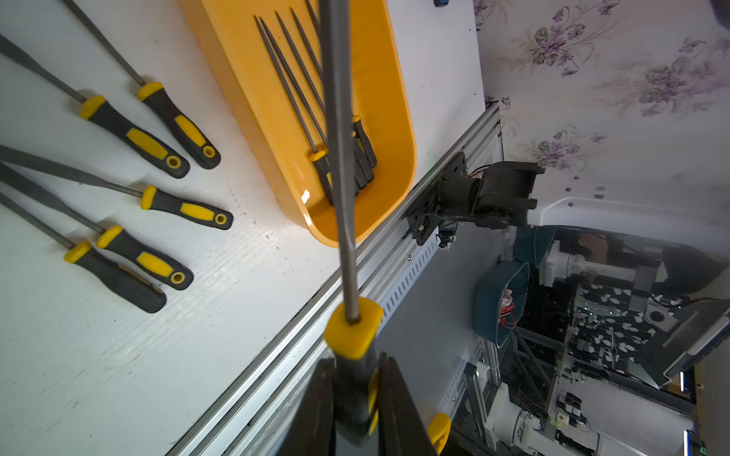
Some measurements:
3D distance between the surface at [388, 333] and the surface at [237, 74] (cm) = 37.3
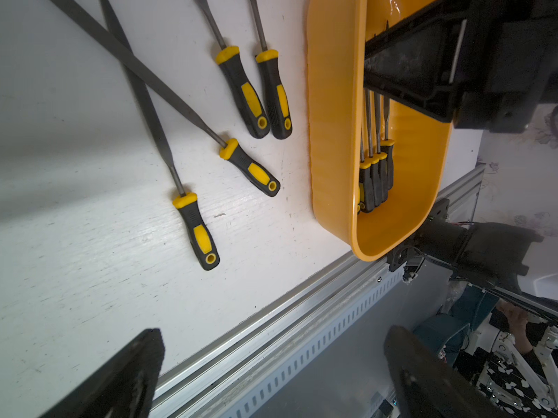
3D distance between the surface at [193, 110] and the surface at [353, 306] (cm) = 34.7
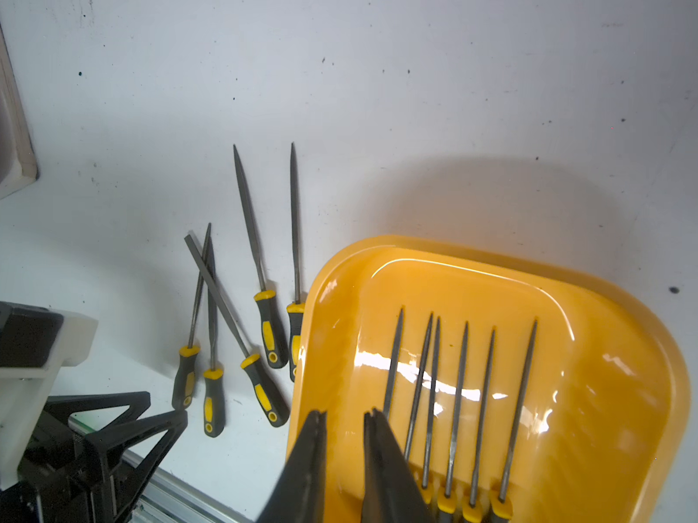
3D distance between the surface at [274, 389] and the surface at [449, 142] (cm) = 22.7
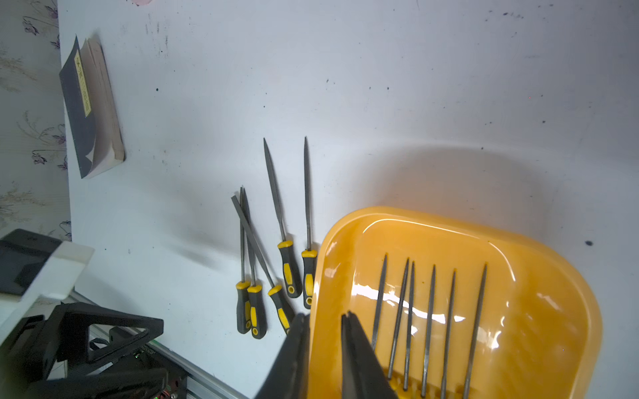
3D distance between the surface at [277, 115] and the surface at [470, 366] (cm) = 29.7
